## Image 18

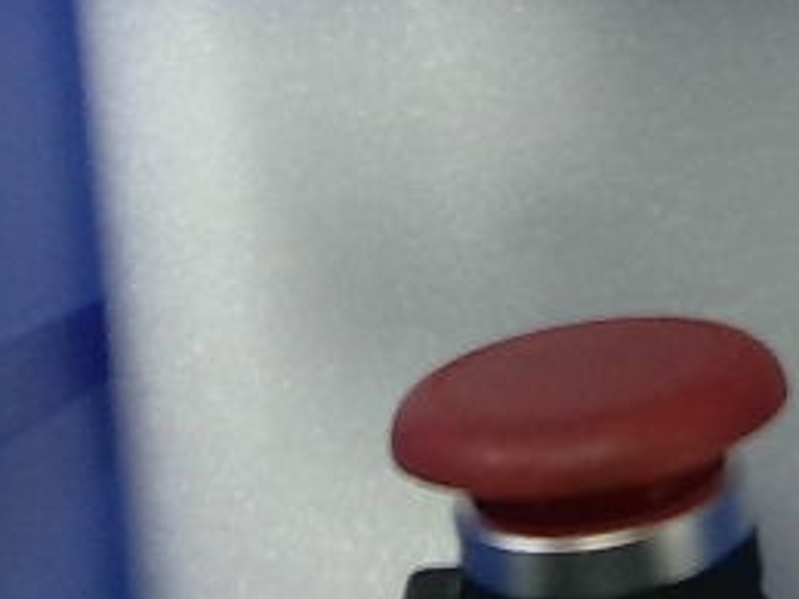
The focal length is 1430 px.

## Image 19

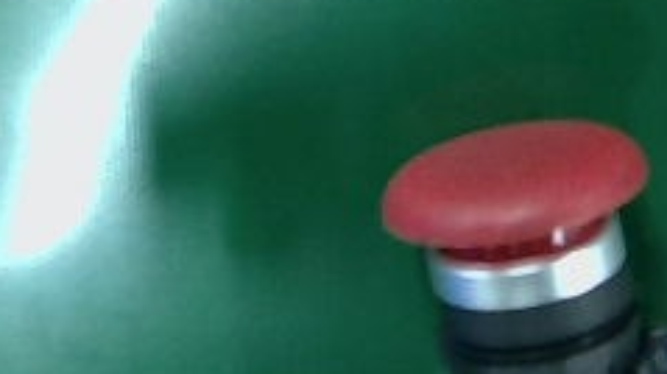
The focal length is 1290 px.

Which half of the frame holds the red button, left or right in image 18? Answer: Right.
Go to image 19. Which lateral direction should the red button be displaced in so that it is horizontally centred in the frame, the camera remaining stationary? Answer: Left.
